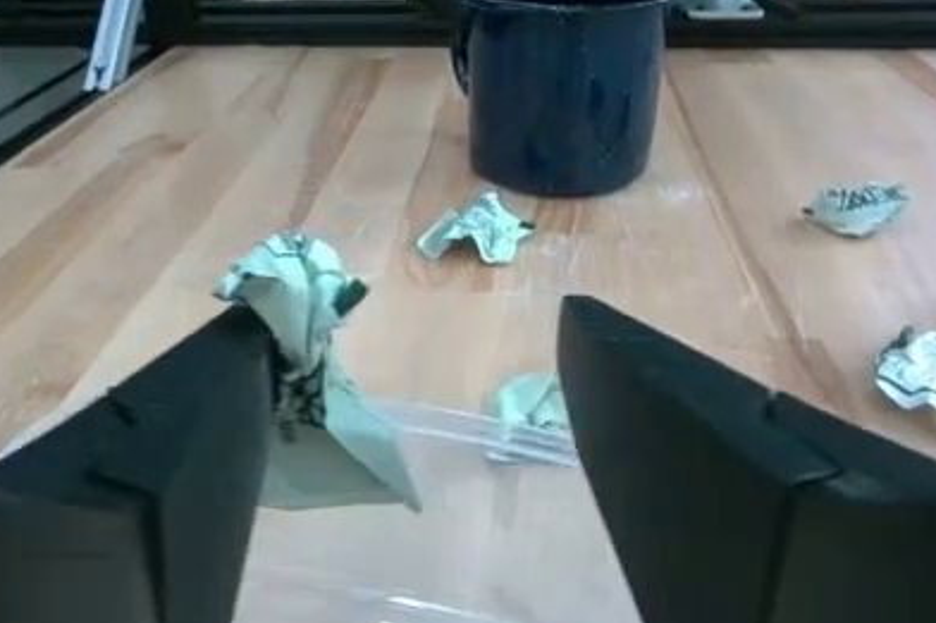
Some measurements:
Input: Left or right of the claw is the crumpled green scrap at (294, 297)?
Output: Left.
